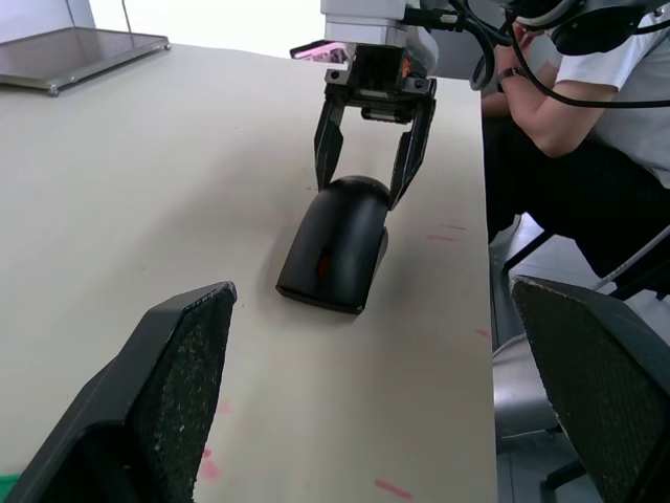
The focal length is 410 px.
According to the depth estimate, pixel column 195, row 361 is 7.7 centimetres from the camera.
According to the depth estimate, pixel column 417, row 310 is 26.4 centimetres from the camera.
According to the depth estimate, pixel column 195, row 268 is 28.6 centimetres from the camera.
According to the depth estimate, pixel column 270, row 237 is 31.8 centimetres from the camera.
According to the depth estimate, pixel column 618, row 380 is 6.6 centimetres from the camera.
